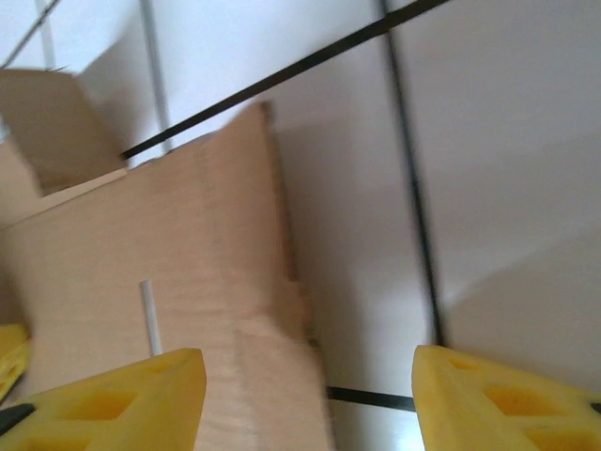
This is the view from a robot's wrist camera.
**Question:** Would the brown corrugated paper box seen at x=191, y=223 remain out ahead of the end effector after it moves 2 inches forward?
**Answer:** yep

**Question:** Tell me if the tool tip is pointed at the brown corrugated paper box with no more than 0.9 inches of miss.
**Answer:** nope

